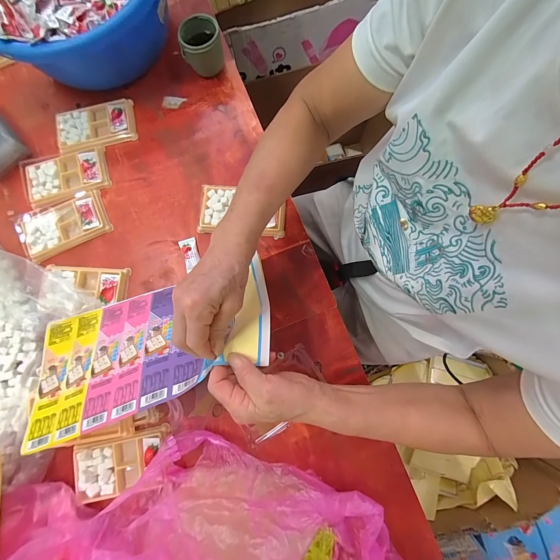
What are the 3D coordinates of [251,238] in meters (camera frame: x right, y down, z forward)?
(-0.030, -0.043, 0.282)

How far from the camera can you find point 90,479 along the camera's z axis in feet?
1.209

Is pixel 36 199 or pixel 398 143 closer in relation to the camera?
pixel 398 143

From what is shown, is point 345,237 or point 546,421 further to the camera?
point 345,237

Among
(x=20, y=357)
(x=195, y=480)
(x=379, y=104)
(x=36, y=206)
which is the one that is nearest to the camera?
(x=379, y=104)

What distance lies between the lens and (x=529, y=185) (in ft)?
0.572

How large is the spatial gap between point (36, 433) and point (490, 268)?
522 millimetres

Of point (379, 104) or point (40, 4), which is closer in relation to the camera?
point (379, 104)

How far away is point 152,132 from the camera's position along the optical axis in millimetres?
470

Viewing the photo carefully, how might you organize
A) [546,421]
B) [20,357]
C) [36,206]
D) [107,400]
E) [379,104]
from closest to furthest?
[546,421]
[379,104]
[107,400]
[20,357]
[36,206]

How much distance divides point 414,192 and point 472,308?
0.119 meters

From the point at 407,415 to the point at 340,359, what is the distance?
124 mm

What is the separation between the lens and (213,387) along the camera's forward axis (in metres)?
0.264

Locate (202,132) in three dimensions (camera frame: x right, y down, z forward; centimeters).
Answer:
(-13.6, -25.9, 46.8)

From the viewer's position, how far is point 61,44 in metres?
0.367

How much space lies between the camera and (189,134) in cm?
46.9

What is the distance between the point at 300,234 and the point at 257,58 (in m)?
0.593

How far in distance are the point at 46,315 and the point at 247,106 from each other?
1.554 feet

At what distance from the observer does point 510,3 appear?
15.6cm

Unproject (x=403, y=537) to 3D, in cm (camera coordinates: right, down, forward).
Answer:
(16.2, 33.7, 35.1)

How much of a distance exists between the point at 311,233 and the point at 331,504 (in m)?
0.450

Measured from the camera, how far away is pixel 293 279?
41.7 centimetres

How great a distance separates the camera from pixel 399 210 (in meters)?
0.298
